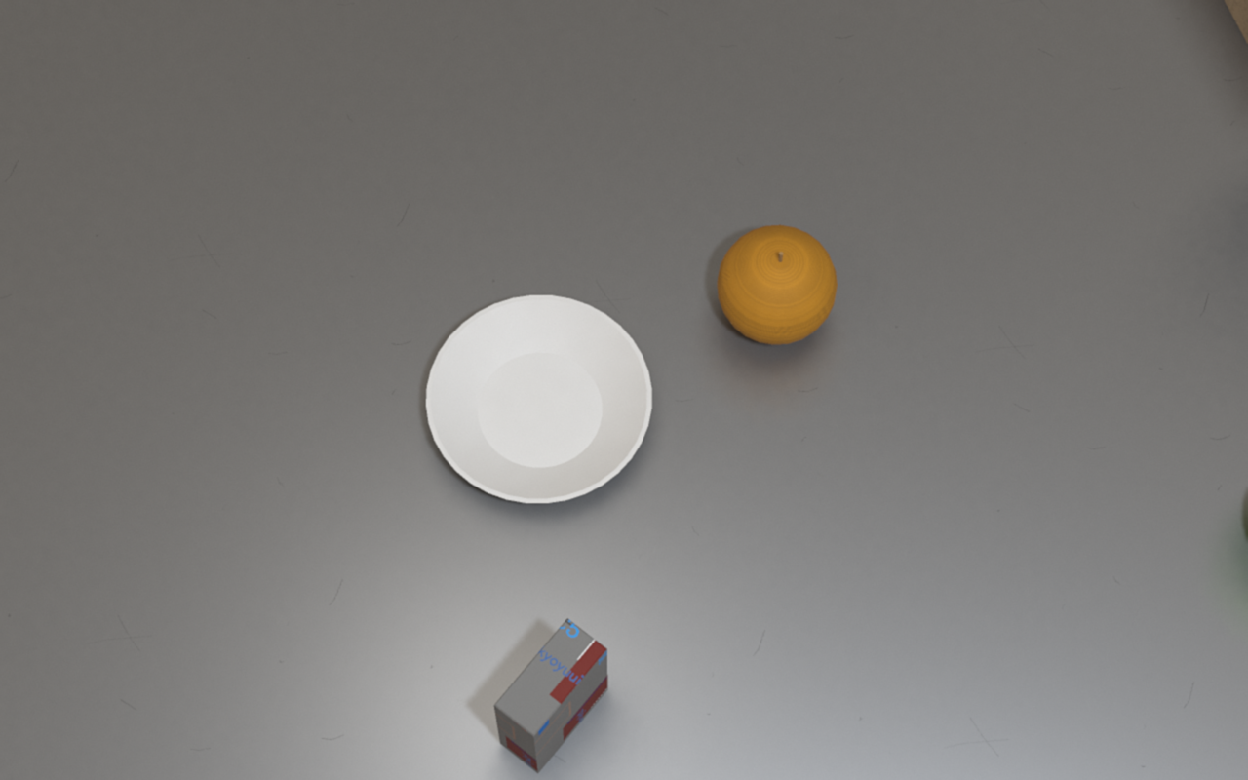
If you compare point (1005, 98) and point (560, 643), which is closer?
point (560, 643)

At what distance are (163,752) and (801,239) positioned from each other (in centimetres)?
50.0

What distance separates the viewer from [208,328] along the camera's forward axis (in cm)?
162.3

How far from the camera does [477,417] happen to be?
5.230 ft

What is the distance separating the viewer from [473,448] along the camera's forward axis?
1.580 meters

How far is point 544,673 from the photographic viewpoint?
1445 millimetres

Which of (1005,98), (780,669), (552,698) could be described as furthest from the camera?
(1005,98)

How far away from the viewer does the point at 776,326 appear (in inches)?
61.82

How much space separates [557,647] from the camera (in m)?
1.451

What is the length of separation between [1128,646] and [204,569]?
56.8 cm

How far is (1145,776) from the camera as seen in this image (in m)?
1.509

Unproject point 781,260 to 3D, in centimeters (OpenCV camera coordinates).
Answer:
(9.7, -8.0, 156.3)

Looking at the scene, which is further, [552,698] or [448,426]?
[448,426]

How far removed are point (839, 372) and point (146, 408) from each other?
0.440 metres

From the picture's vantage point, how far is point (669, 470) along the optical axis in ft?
5.201

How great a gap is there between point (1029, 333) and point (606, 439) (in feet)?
0.923

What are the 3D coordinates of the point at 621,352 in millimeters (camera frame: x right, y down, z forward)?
(-2, -24, 1596)
